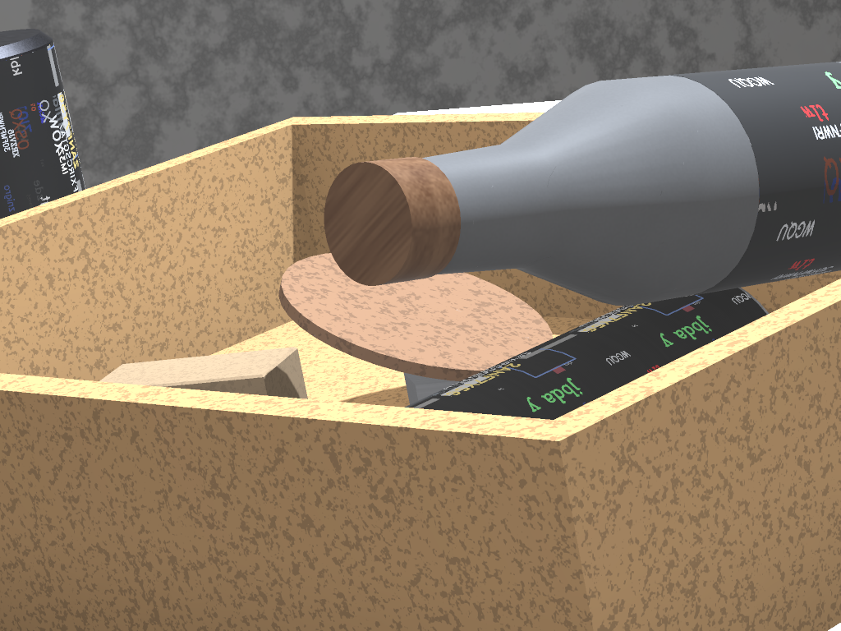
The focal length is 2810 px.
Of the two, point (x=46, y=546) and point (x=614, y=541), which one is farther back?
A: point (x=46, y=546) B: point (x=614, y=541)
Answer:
A
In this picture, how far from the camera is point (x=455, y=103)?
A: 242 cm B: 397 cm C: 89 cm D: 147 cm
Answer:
B
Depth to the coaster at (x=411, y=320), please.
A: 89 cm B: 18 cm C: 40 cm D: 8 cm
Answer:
A
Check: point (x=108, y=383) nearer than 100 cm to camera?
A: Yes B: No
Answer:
A
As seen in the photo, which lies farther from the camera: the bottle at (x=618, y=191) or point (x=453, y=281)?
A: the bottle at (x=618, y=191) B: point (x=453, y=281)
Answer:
B
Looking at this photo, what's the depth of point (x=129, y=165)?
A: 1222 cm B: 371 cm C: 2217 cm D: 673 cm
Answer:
B
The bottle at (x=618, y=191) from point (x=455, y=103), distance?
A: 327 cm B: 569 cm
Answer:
A
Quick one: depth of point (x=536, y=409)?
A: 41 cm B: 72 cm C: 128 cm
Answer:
B
